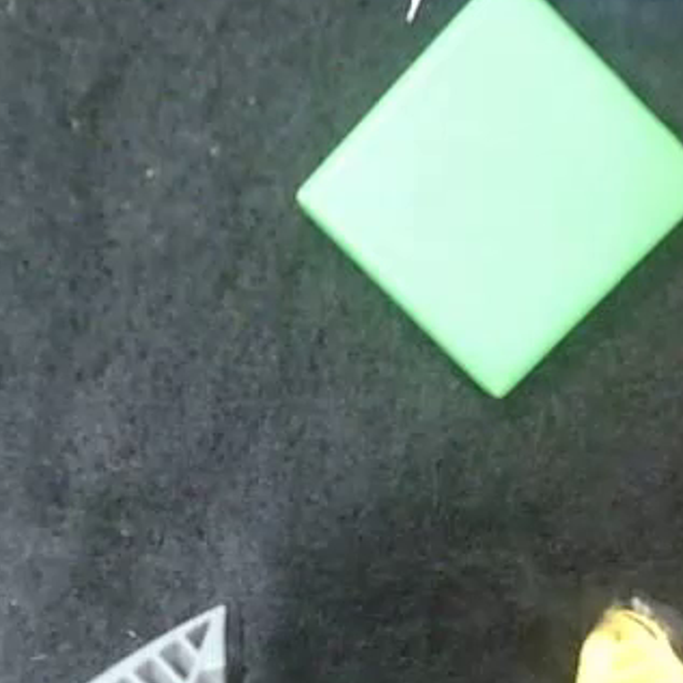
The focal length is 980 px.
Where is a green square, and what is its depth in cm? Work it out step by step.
Location: (505, 186)
Opposite edges: (389, 296), (613, 72)
Apparent size = √((613 − 389)² + (296 − 72)²) = 317 px
Actual size ≈ 3.5 cm
Distance = focal length × actual size ÷ apparent size = 980 × 3.5 ÷ 317 = 10.8 cm
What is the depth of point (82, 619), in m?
0.134
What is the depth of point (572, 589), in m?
0.128
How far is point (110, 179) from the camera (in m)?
0.124
